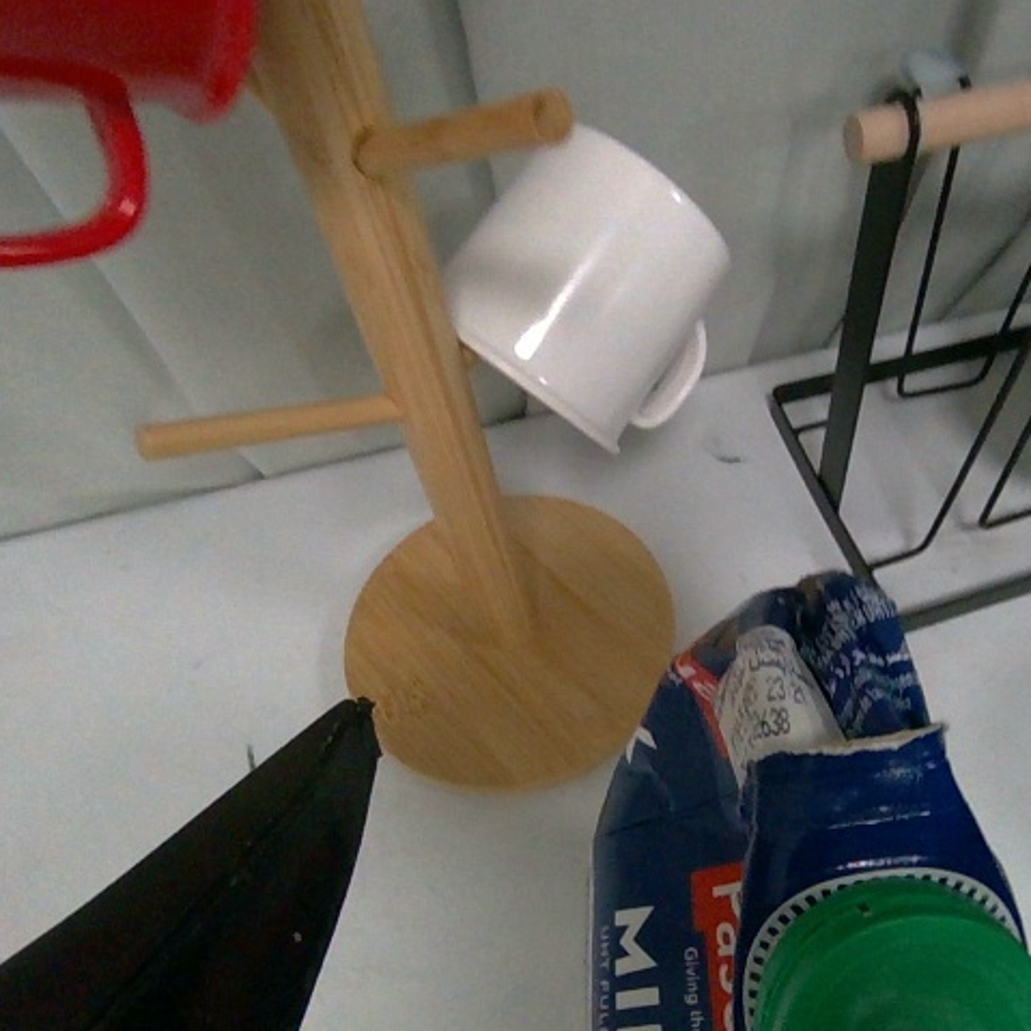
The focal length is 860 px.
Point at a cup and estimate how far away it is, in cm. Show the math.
Pixel: (582, 283)
Edges: (524, 389), (676, 185)
Size in pixels = sqrt((676 - 524)^2 + (389 - 185)^2) = 254 px
True size ≈ 6.7 cm
Depth = focal length * true size / size in pixels = 860 * 6.7 / 254 = 22.7 cm
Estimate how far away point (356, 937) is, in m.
0.278
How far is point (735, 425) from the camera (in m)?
0.401
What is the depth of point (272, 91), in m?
0.151
